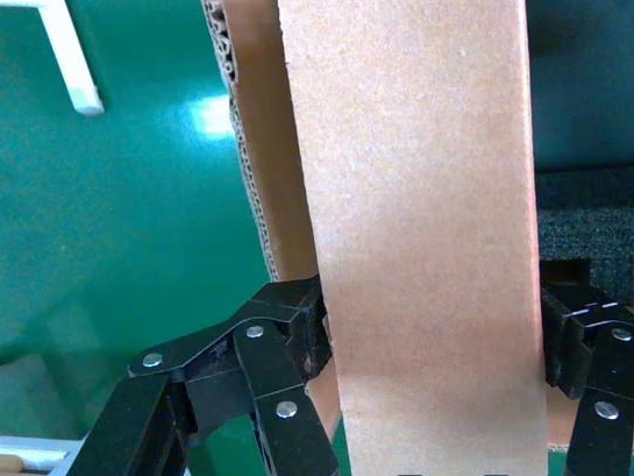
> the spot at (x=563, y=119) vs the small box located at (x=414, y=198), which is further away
The spot at (x=563, y=119)
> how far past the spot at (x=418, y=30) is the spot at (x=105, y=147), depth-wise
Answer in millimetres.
1065 mm
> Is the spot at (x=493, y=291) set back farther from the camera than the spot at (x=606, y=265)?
No
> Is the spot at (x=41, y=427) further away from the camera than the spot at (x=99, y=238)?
Yes
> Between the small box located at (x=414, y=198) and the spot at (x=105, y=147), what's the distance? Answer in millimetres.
1177 mm
